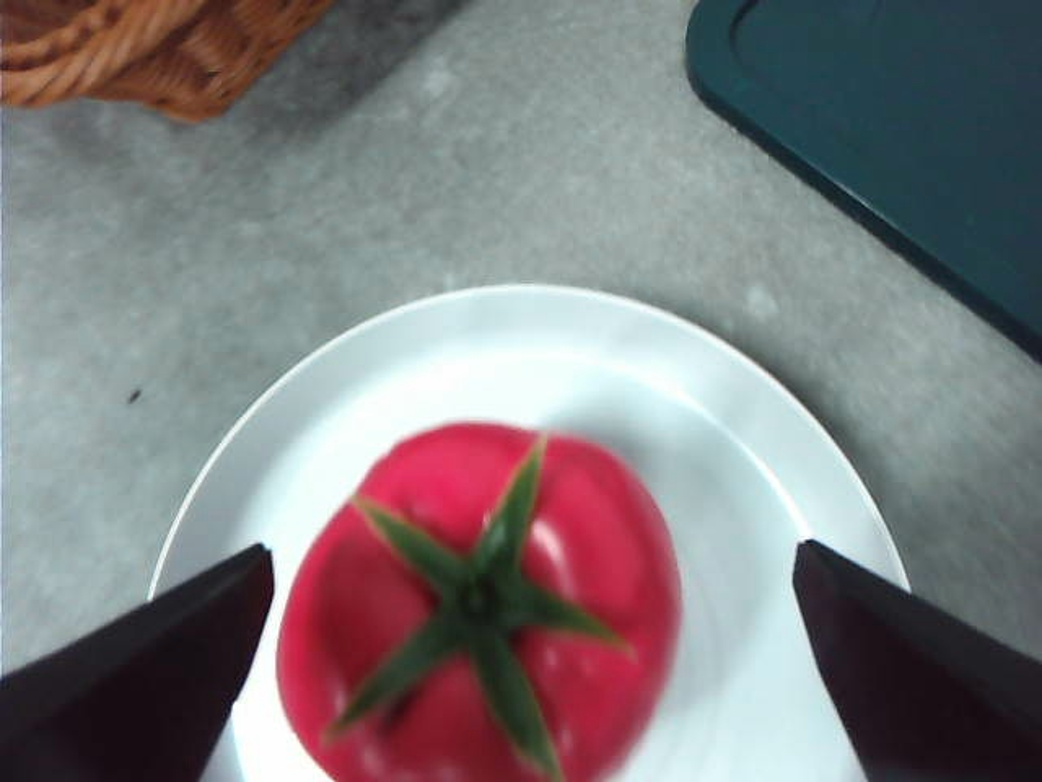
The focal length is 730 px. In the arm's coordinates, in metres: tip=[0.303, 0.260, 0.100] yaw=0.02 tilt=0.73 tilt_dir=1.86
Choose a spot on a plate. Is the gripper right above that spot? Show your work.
Plate: at (702, 422)
Going straight down, the gripper lands at: (552, 571)
Offset right in the picture ≈ 0.029 m
Offset up in the picture ≈ 0.041 m
Picture right, in the arm's axes = (cos(yaw), sin(yaw)) = (cos(0.02), sin(0.02)) = (1.000, 0.020)
Picture up, in the arm's axes = (-sin(yaw), cos(yaw)) = (-0.020, 1.000)
Move = offset right × picture right + offset up × picture up = 0.029 × (1.000, 0.020) + 0.041 × (-0.020, 1.000) = (0.028, 0.042) m
Target = tip + move = (0.303, 0.260) + (0.028, 0.042) = (0.331, 0.302) m
Distance to move = √(0.028² + 0.042²) = 0.050 m
Lined up (within 0.02 m)? 0.050 ≥ 0.02, so no
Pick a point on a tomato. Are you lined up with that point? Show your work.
Tomato: at (482, 613)
Going straight down, the gripper lands at: (552, 571)
Offset right in the picture ≈ -0.011 m
Offset up in the picture ≈ -0.007 m
Picture right, in the arm's axes = (cos(yaw), sin(yaw)) = (cos(0.02), sin(0.02)) = (1.000, 0.020)
Picture up, in the arm's axes = (-sin(yaw), cos(yaw)) = (-0.020, 1.000)
Move = offset right × picture right + offset up × picture up = -0.011 × (1.000, 0.020) + (-0.007) × (-0.020, 1.000) = (-0.011, -0.007) m
Target = tip + move = (0.303, 0.260) + (-0.011, -0.007) = (0.292, 0.253) m
Distance to move = √((-0.011)² + (-0.007)²) = 0.013 m
Lined up (within 0.02 m)? 0.013 < 0.02, so yes
